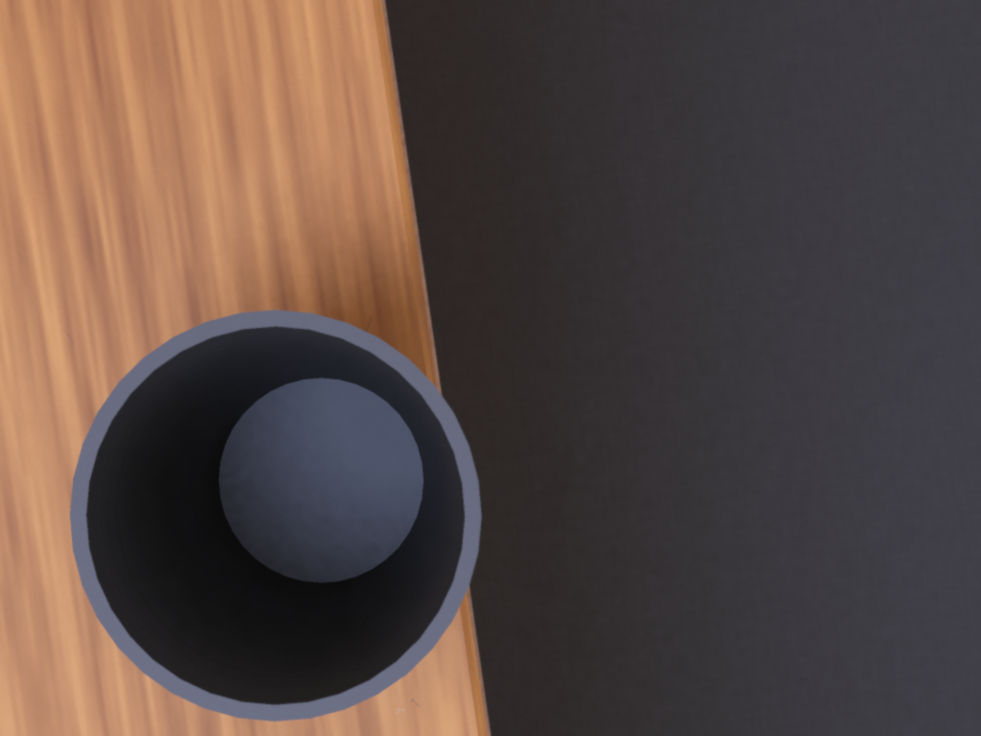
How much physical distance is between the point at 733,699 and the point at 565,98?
33.1 cm

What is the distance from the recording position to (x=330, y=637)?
474 mm

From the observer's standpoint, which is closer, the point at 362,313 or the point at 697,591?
the point at 362,313

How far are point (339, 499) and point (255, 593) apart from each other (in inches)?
1.41

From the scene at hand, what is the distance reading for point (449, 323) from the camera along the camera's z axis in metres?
1.240

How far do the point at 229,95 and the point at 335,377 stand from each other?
69 millimetres

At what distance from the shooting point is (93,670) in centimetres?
53.5

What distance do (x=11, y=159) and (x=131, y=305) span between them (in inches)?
1.69

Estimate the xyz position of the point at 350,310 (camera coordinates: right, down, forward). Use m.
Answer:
(-0.032, -0.013, 0.533)

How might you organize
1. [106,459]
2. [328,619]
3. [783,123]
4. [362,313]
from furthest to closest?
[783,123], [362,313], [328,619], [106,459]

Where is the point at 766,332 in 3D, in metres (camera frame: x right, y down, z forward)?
(0.146, -0.019, 1.239)

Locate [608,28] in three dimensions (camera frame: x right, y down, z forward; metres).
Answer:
(0.063, -0.180, 1.238)

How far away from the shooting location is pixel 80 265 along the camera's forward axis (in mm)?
534

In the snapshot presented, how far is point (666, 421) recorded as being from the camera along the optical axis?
1240 millimetres

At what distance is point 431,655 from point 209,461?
0.068 m

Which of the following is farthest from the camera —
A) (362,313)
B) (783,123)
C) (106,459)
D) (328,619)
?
(783,123)

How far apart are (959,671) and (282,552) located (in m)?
0.779

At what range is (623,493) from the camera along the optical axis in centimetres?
124.1

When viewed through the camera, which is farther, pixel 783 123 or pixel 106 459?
pixel 783 123

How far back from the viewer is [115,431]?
43.1 cm

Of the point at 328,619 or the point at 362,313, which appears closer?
the point at 328,619

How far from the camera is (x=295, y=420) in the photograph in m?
0.530

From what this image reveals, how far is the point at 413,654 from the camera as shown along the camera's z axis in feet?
1.394
